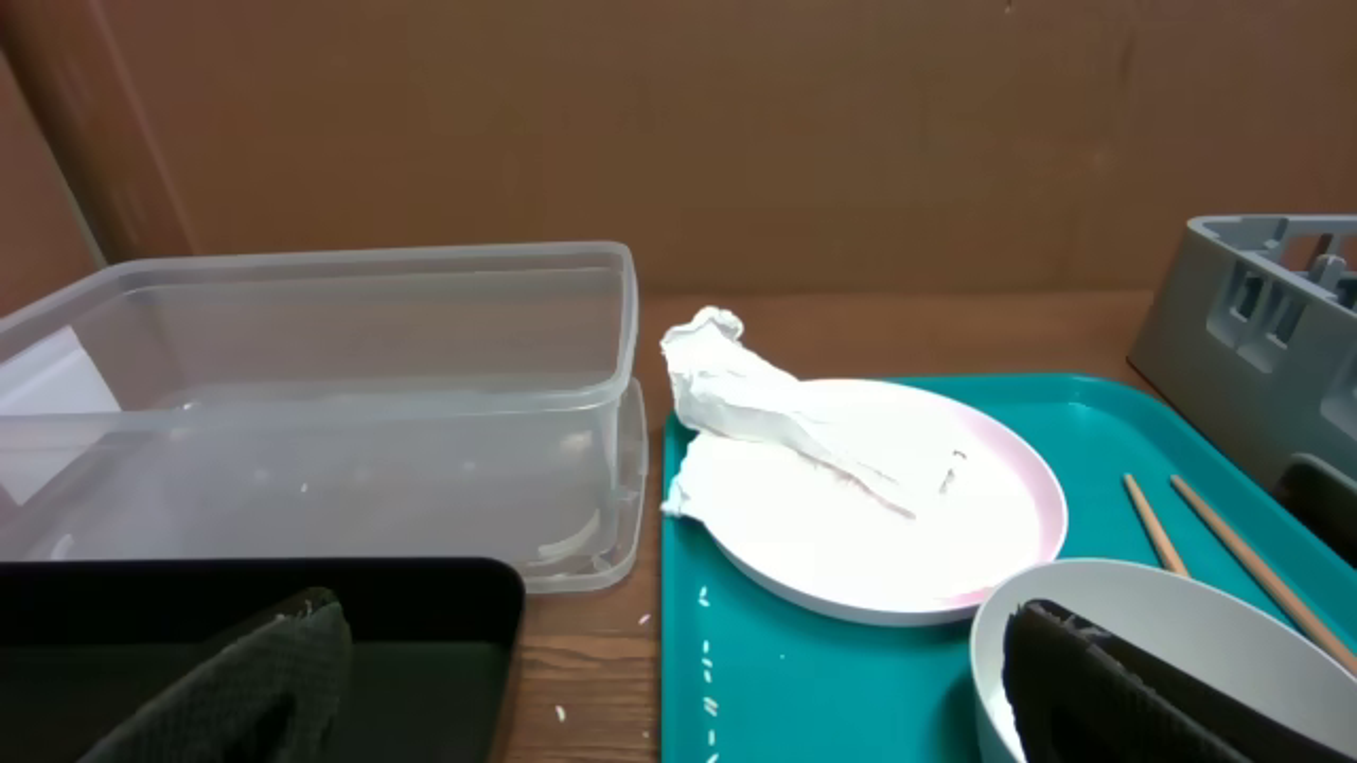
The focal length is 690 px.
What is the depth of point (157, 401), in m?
0.434
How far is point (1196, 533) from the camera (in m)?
0.340
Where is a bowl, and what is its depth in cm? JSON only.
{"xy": [1184, 622], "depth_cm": 25.3}
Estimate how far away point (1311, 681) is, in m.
0.224
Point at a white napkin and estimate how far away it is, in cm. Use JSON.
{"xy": [743, 401], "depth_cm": 38.0}
